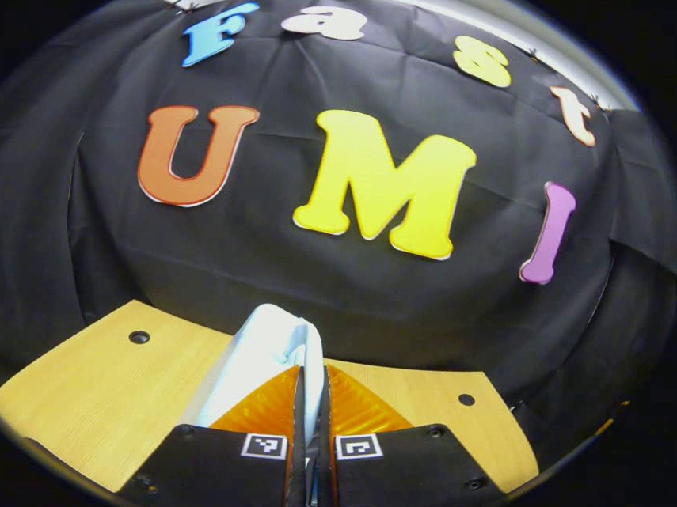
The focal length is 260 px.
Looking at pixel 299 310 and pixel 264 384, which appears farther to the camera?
pixel 299 310

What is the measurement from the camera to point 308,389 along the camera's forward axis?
0.336 ft

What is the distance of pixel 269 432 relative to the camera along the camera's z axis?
63mm

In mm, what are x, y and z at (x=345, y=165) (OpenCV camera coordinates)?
(16, -190, 453)

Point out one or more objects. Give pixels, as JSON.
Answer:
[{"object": "lid", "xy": [245, 368]}, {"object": "pale handle", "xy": [311, 359]}]

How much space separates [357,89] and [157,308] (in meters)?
0.780

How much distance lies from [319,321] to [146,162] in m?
0.607

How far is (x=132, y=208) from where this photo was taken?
46.0cm

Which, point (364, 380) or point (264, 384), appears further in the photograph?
point (364, 380)

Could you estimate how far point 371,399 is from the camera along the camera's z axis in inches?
3.65

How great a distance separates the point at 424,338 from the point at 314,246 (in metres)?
0.360

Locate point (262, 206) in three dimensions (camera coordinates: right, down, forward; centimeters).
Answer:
(-15.0, -10.8, 47.4)

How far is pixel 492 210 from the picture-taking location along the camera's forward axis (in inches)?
18.60

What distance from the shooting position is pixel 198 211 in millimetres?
474

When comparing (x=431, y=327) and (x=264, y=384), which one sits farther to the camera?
(x=431, y=327)

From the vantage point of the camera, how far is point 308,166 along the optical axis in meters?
0.457

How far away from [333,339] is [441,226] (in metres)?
0.369

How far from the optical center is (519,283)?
1.683 feet
